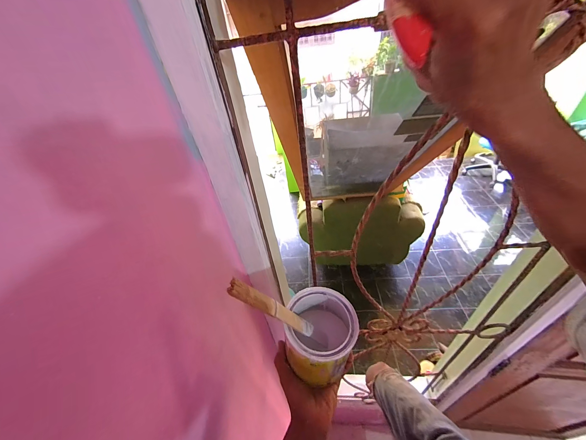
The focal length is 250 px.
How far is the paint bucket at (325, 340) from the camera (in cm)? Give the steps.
Endpoints: (321, 286), (321, 387)
True size ≈ 15.8 cm
Apparent size = 387 - 286 = 101 px
Depth = focal length * true size / apparent size = 250 * 15.8 / 101 = 39.1 cm
